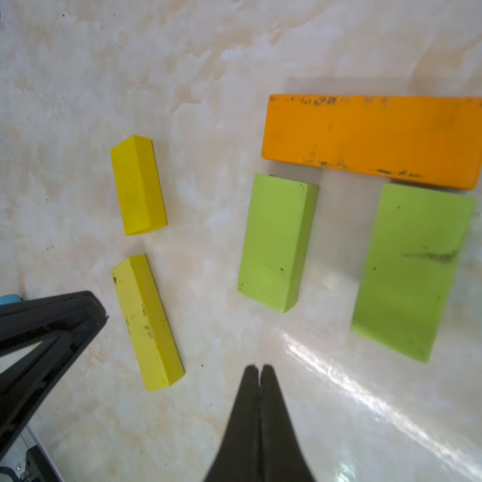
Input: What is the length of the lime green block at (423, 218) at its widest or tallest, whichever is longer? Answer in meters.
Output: 0.058
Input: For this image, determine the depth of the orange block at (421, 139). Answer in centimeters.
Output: 9.8
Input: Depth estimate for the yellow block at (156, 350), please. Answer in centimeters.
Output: 18.5
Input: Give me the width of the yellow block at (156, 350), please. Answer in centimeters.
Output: 3.0
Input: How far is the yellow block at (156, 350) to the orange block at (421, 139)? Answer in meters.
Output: 0.190
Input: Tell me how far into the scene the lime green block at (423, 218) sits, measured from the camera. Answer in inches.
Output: 3.9
